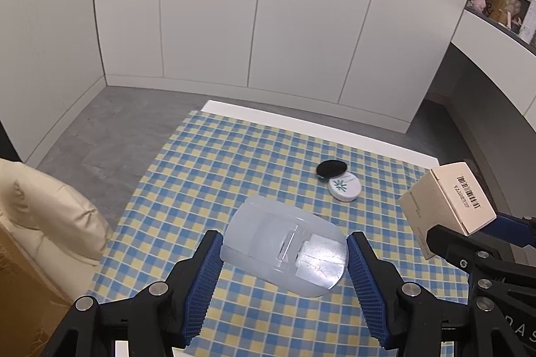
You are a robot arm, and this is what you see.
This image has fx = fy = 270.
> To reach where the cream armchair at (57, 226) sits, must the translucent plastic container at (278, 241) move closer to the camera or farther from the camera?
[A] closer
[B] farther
B
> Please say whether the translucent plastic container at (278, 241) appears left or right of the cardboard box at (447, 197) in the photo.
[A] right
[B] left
B
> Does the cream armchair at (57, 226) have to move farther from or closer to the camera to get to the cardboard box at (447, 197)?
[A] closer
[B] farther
A
